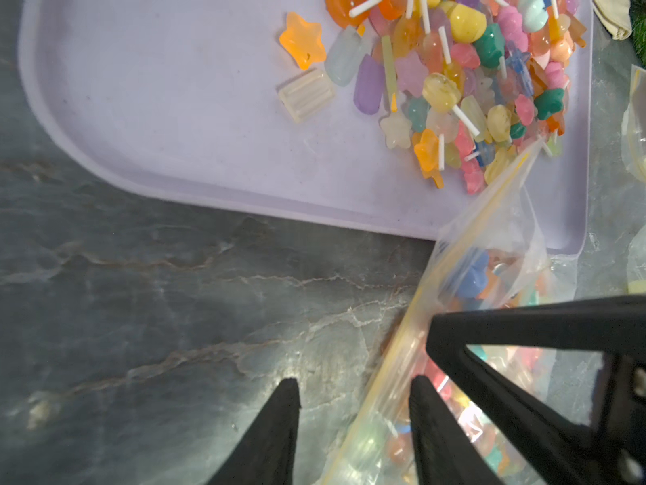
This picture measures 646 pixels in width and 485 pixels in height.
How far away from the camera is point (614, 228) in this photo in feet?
1.036

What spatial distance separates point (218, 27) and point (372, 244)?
0.113 metres

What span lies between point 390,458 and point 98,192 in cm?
17.9

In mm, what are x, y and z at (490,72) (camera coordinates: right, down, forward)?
(108, -102, 164)

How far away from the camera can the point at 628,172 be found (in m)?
0.338

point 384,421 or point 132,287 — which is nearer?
point 132,287

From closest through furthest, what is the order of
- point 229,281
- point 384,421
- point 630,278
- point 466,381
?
point 466,381 < point 229,281 < point 384,421 < point 630,278

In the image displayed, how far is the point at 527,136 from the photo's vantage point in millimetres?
207

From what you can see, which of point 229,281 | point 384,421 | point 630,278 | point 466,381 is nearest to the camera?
point 466,381

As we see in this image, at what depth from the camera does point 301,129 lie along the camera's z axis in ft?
0.420

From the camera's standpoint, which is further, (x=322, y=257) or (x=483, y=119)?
(x=483, y=119)

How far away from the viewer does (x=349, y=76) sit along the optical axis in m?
0.137

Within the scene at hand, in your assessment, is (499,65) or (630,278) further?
(630,278)

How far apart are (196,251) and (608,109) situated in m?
0.480

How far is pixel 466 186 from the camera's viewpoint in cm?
17.9

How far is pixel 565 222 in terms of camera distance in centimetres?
24.6

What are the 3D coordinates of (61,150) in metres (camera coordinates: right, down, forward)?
(-0.083, -0.028, 0.096)

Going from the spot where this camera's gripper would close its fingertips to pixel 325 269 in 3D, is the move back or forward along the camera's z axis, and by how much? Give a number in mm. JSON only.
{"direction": "forward", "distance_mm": 41}

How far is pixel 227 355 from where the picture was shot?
4.64 inches

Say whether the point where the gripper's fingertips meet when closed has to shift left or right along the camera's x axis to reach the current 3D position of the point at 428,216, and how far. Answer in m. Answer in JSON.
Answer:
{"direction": "right", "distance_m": 0.057}

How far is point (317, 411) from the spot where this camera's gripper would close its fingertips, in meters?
0.050

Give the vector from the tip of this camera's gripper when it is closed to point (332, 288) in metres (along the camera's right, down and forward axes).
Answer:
(-0.004, -0.028, 0.043)

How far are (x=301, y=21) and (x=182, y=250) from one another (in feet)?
0.345

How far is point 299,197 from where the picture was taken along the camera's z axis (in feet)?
0.418

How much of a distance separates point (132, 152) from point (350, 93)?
0.098 metres

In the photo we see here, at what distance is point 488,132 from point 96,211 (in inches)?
8.19

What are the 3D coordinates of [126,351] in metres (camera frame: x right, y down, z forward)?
(-0.068, 0.036, 0.104)
